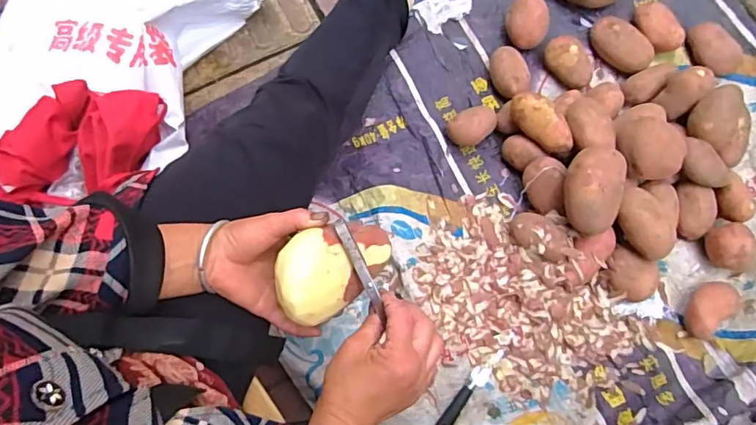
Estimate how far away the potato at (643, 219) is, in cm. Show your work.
Edges: (624, 193), (671, 250)
Real size: about 11.0 cm
Apparent size = sqrt((671 - 624)^2 + (250 - 193)^2) = 74 px
Focal length: about 510 px
Depth = focal length * real size / apparent size = 510 * 11.0 / 74 = 75.8 cm
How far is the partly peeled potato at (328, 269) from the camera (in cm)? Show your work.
Edges: (276, 259), (390, 258)
Real size: about 10.7 cm
Apparent size = sqrt((390 - 276)^2 + (259 - 258)^2) = 114 px
Depth = focal length * real size / apparent size = 510 * 10.7 / 114 = 47.9 cm
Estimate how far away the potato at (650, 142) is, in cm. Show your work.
Edges: (650, 103), (650, 180)
Real size: about 11.8 cm
Apparent size = 180 - 103 = 77 px
Depth = focal length * real size / apparent size = 510 * 11.8 / 77 = 78.2 cm
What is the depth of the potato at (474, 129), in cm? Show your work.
Edges: (454, 143), (493, 109)
Real size: about 8.6 cm
Apparent size = sqrt((493 - 454)^2 + (143 - 109)^2) = 52 px
Depth = focal length * real size / apparent size = 510 * 8.6 / 52 = 84.3 cm
